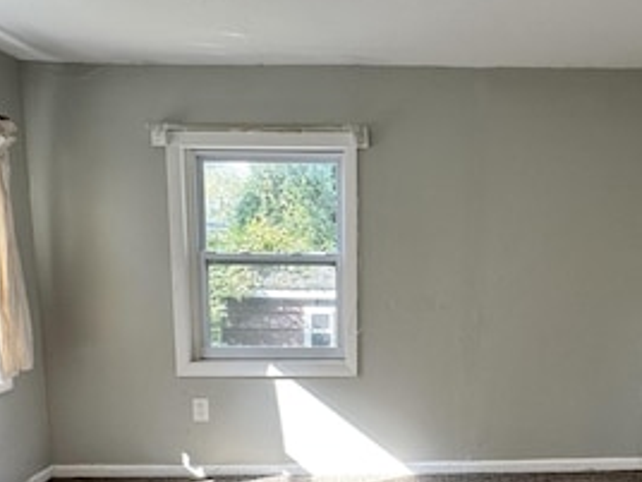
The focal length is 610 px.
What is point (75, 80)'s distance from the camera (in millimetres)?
3512

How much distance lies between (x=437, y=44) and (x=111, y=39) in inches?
58.7

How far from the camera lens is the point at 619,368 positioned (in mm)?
3149

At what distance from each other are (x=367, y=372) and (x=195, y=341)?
0.97 m

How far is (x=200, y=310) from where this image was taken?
3485 mm

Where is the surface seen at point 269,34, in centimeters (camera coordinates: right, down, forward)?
(-19, -88, 294)

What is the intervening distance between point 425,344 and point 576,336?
854mm

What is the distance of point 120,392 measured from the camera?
11.4 feet

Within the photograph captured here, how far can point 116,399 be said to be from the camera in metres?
3.48

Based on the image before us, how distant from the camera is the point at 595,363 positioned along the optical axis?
3171 mm

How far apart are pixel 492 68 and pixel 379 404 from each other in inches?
75.1

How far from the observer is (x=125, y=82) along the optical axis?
3.47 m

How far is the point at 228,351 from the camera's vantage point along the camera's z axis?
11.4 ft

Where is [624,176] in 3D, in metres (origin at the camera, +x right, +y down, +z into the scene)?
(1.66, -0.34, 3.16)

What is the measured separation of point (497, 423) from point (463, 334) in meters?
0.55

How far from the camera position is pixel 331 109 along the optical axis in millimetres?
3350

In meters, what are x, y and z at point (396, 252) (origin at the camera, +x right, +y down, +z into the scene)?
(0.43, 0.08, 3.30)

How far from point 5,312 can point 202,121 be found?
1322 millimetres
